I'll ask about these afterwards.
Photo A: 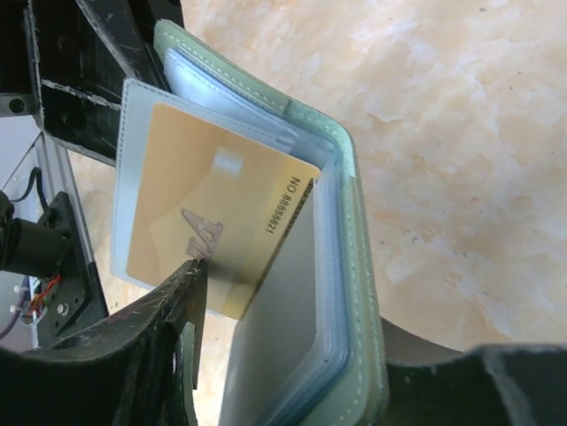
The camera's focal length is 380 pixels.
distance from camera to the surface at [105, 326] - 3.2 in
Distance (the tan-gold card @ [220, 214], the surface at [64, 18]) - 3.8 in
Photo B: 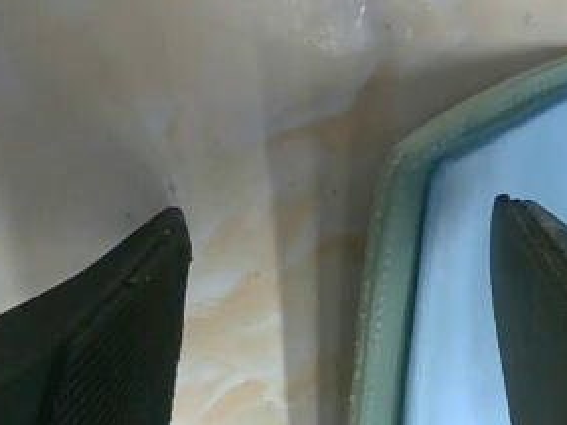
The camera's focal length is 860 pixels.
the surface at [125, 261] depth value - 4.6 in
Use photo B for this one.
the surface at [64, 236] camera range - 5.9 in
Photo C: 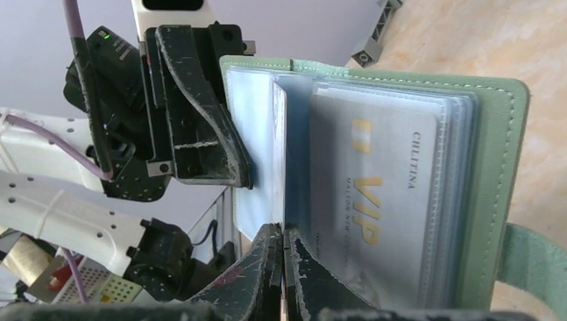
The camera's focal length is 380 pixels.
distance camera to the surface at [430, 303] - 4.6 in
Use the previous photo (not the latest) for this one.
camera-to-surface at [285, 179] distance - 6.3 in
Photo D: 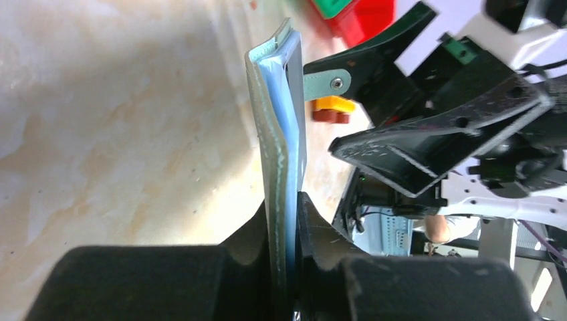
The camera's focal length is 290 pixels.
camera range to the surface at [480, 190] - 18.1 in
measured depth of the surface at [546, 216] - 16.6 in
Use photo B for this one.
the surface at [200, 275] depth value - 6.4 in
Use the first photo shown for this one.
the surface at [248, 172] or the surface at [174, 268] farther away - the surface at [174, 268]
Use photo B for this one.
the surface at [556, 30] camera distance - 6.7 in
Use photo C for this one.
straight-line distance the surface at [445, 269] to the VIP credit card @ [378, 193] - 1.2 in
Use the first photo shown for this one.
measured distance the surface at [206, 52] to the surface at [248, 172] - 1.7 in
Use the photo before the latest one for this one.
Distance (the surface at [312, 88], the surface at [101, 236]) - 16.7 in
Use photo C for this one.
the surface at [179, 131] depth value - 9.6 in
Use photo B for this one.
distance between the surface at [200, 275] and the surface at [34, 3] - 2.3 in
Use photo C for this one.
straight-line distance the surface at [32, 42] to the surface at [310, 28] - 18.8 in
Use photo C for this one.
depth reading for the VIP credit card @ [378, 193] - 5.0 in
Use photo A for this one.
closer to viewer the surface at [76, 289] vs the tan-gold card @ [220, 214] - the tan-gold card @ [220, 214]
